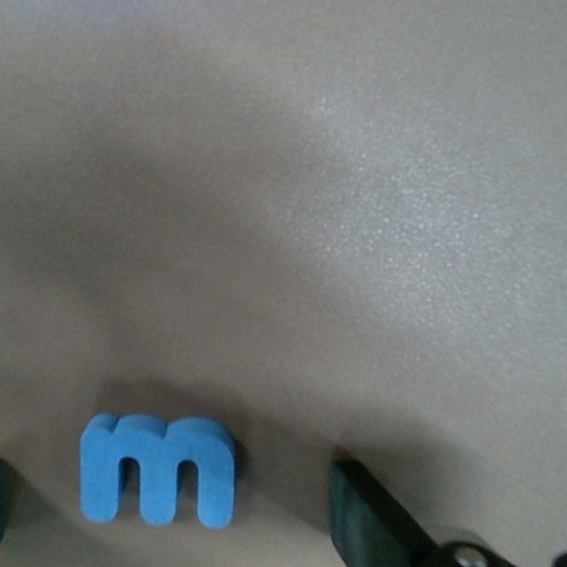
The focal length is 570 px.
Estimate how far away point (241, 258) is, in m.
0.13
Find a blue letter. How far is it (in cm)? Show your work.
Position in the image: (158, 446)
Edge pixels: (154, 524), (160, 420)
Span in pixels = √((160 - 154)² + (524 - 420)²) = 104 px
Actual span ≈ 2.4 cm
Distance = focal length × actual span / span in pixels = 570 × 2.4 / 104 = 13.2 cm
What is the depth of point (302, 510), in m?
0.14
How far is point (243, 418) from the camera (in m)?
0.14
